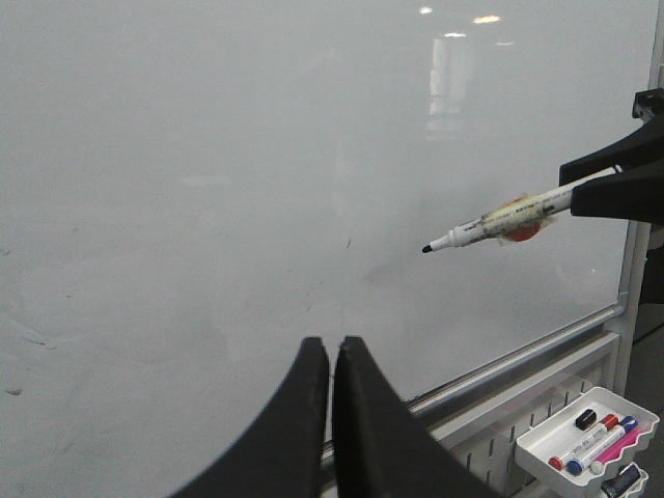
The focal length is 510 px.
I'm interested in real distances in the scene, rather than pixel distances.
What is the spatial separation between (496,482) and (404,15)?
0.532 m

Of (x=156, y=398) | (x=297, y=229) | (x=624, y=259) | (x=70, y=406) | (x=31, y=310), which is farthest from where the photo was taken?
(x=624, y=259)

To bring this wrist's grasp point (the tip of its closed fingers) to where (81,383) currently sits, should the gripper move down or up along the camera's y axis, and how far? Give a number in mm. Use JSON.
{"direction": "down", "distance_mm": 51}

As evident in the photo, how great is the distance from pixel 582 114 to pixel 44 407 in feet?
1.765

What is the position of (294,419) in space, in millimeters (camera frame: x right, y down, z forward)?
(-6, 29, 78)

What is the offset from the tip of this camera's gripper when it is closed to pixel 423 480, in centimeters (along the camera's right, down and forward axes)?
(1.2, -0.2, -5.2)

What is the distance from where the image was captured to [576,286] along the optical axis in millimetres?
618

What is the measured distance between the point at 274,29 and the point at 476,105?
0.664ft

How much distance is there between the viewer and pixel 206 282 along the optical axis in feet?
1.032

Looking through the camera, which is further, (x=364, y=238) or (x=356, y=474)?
(x=364, y=238)

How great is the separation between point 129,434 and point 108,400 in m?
0.027

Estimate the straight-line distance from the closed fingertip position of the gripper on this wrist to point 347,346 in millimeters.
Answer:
13

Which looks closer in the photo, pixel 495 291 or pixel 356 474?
pixel 356 474

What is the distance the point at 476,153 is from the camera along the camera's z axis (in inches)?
17.65

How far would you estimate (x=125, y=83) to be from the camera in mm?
264

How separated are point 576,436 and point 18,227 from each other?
658 millimetres

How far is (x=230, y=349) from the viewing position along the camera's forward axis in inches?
13.16

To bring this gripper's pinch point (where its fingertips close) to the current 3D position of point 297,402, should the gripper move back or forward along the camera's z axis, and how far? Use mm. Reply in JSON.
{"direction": "back", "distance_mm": 33}

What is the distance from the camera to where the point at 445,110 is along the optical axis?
1.352 ft

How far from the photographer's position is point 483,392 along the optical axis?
0.553m

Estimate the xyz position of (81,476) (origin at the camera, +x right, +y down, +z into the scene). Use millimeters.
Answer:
(-142, 140, 291)

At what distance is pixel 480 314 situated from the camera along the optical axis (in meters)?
0.505

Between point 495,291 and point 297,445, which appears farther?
point 495,291

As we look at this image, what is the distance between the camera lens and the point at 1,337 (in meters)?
0.253

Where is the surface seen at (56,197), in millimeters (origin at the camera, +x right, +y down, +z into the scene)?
(-136, -15, 255)

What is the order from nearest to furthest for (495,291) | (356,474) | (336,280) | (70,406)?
(356,474)
(70,406)
(336,280)
(495,291)

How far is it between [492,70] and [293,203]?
0.730 feet
